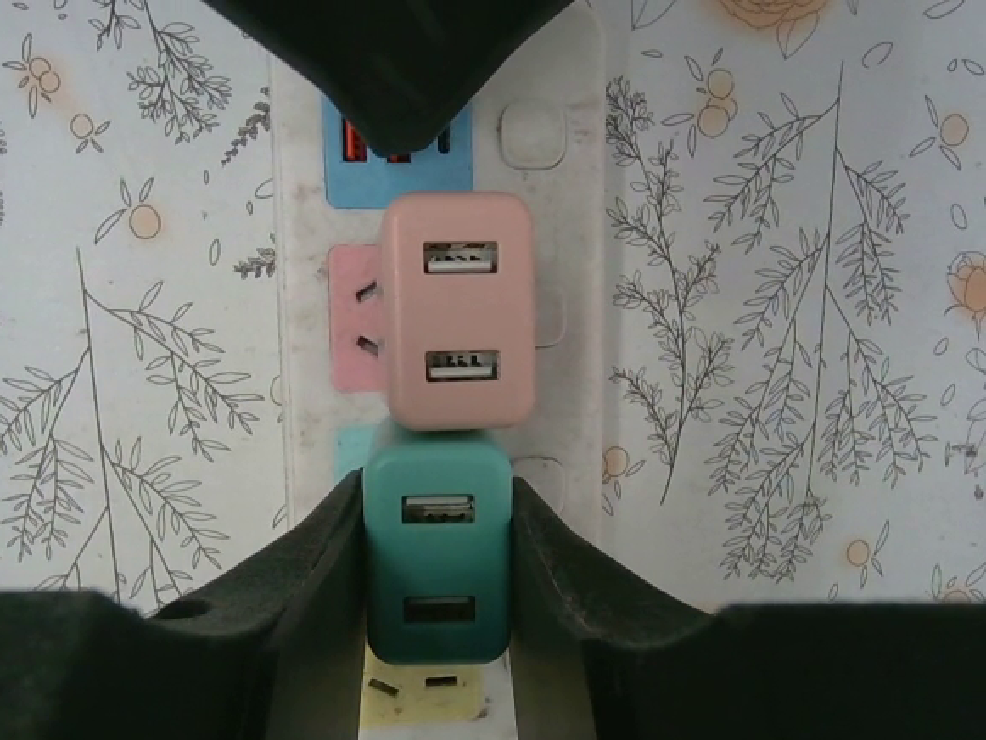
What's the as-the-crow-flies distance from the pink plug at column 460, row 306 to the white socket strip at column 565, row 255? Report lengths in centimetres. Close to 5.7 centimetres.
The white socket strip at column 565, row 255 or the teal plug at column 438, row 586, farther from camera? The farther one is the white socket strip.
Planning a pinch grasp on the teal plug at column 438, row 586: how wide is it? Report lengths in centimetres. It measures about 2.5 centimetres.
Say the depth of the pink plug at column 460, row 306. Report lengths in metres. It's roughly 0.112 metres from the lens.
